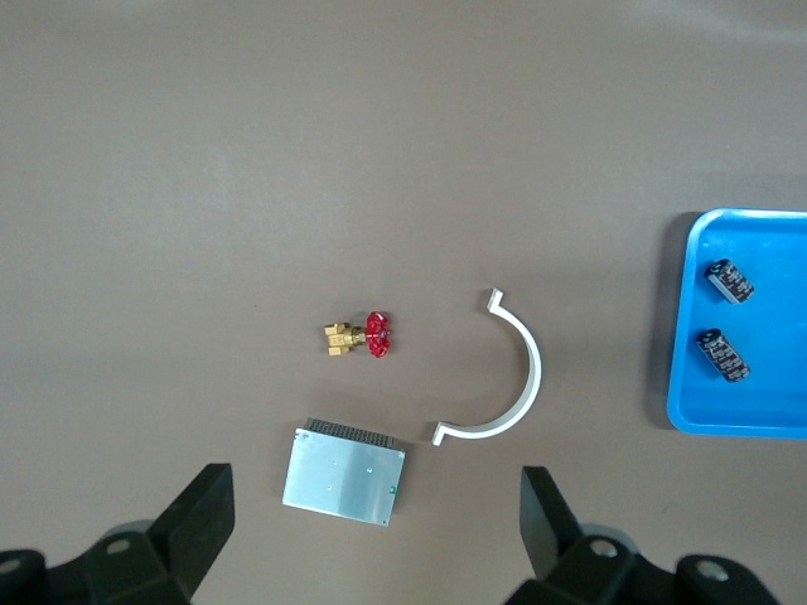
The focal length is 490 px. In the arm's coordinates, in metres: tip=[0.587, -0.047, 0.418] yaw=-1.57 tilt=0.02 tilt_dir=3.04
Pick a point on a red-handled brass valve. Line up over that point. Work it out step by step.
Red-handled brass valve: pixel (343, 337)
Where the gripper would land: (399, 323)
Error right in the image ≈ -0.064 m
Error up in the image ≈ -0.012 m
Image right, in the arm's axes = (cos(yaw), sin(yaw)) = (cos(-1.57), sin(-1.57)) = (0.001, -1.000)
Image up, in the arm's axes = (-sin(yaw), cos(yaw)) = (1.000, 0.001)
Move = error right × image right + error up × image up = -0.064 × (0.001, -1.000) + (-0.012) × (1.000, 0.001) = (-0.012, 0.064) m
New position = tip + move = (0.587, -0.047) + (-0.012, 0.064) = (0.575, 0.017) m
Distance to move = √((-0.012)² + 0.064²) = 0.065 m
Lined up already (within 0.02 m)? 0.065 ≥ 0.02, so no
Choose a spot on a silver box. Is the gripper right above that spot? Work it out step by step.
Silver box: pixel (346, 469)
Where the gripper would land: (399, 323)
Error right in the image ≈ -0.066 m
Error up in the image ≈ -0.167 m
Image right, in the arm's axes = (cos(yaw), sin(yaw)) = (cos(-1.57), sin(-1.57)) = (0.001, -1.000)
Image up, in the arm's axes = (-sin(yaw), cos(yaw)) = (1.000, 0.001)
Move = error right × image right + error up × image up = -0.066 × (0.001, -1.000) + (-0.167) × (1.000, 0.001) = (-0.167, 0.066) m
New position = tip + move = (0.587, -0.047) + (-0.167, 0.066) = (0.420, 0.019) m
Distance to move = √((-0.167)² + 0.066²) = 0.180 m
Lined up (within 0.02 m)? 0.180 ≥ 0.02, so no
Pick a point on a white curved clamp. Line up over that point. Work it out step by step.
White curved clamp: pixel (513, 415)
Where the gripper would land: (399, 323)
Error right in the image ≈ 0.131 m
Error up in the image ≈ -0.110 m
Image right, in the arm's axes = (cos(yaw), sin(yaw)) = (cos(-1.57), sin(-1.57)) = (0.001, -1.000)
Image up, in the arm's axes = (-sin(yaw), cos(yaw)) = (1.000, 0.001)
Move = error right × image right + error up × image up = 0.131 × (0.001, -1.000) + (-0.110) × (1.000, 0.001) = (-0.110, -0.131) m
New position = tip + move = (0.587, -0.047) + (-0.110, -0.131) = (0.477, -0.178) m
Distance to move = √((-0.110)² + (-0.131)²) = 0.171 m
Lined up already (within 0.02 m)? 0.171 ≥ 0.02, so no
